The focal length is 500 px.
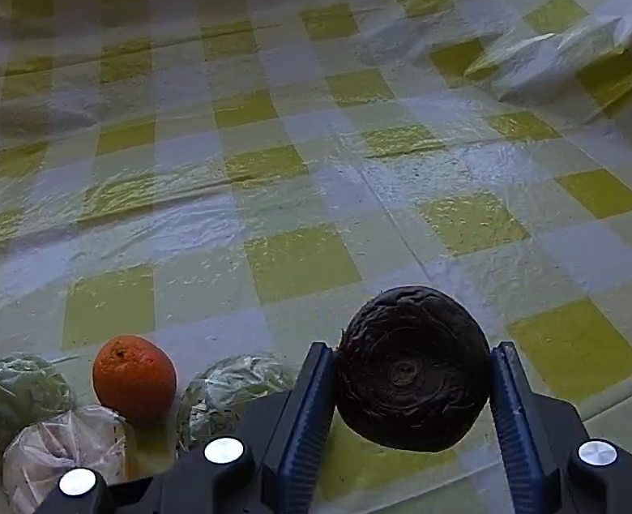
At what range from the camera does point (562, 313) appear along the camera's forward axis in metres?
0.24

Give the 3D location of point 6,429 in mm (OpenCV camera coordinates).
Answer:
(-136, 73, 175)

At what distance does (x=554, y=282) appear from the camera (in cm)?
25.5

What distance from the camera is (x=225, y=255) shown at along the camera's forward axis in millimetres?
292

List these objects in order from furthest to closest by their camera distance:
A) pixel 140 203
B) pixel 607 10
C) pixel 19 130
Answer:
pixel 19 130
pixel 607 10
pixel 140 203

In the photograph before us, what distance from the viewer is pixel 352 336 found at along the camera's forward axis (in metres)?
0.12

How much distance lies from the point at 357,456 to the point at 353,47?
42.9 cm

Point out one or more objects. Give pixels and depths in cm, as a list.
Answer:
- pale bagged fruit [63,456]: 16.3 cm
- yellow-checked tablecloth [412,151]: 37.4 cm
- dark wrinkled round fruit [412,366]: 11.6 cm

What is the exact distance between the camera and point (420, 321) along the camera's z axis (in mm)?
118

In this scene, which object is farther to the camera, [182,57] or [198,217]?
[182,57]

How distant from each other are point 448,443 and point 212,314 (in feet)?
0.55

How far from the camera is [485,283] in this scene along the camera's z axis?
259 millimetres

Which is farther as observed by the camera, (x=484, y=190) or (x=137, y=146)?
(x=137, y=146)

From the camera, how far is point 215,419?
0.17 m

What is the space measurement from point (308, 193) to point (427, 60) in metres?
0.25

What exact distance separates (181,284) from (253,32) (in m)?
0.34

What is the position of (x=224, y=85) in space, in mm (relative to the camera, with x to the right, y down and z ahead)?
(-96, -167, 471)

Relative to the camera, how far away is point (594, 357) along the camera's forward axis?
21.3 centimetres
